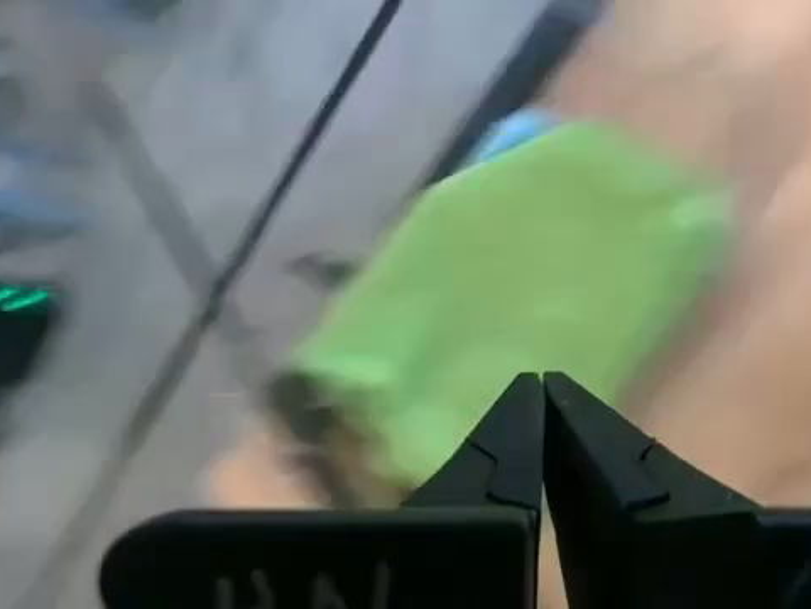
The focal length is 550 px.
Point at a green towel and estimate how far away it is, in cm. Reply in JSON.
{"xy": [549, 254], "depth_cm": 26.4}
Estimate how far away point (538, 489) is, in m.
0.064
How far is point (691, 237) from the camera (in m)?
0.241
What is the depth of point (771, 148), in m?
0.253
